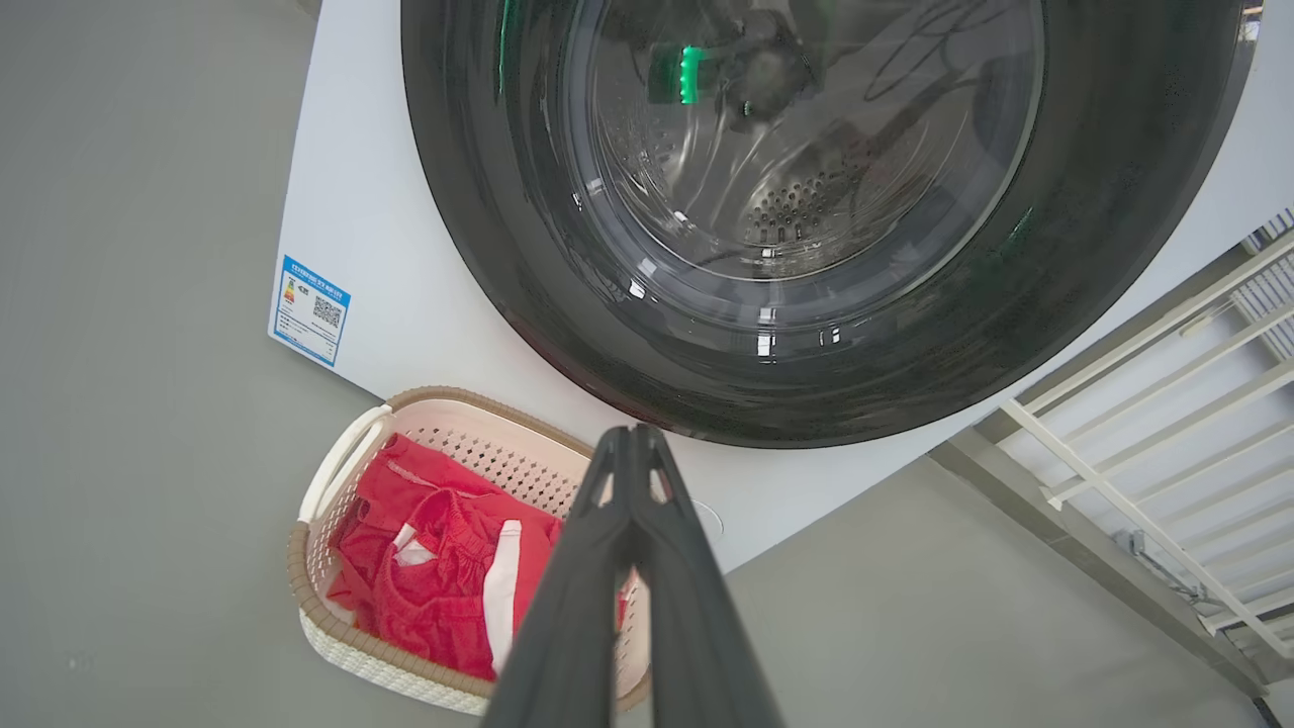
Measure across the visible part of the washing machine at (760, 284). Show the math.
Real size ≈ 70.6 cm
Edge pixels: (274, 284), (1177, 284)
Apparent size = 1177 - 274 = 903 px
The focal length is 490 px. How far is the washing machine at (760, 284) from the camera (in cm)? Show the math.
Depth = focal length × real size / apparent size = 490 × 70.6 / 903 = 38.3 cm
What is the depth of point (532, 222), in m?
0.341
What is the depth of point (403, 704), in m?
0.367
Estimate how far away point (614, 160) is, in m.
0.350
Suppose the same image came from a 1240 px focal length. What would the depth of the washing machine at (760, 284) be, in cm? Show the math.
Depth = focal length × real size / apparent size = 1240 × 70.6 / 903 = 96.9 cm
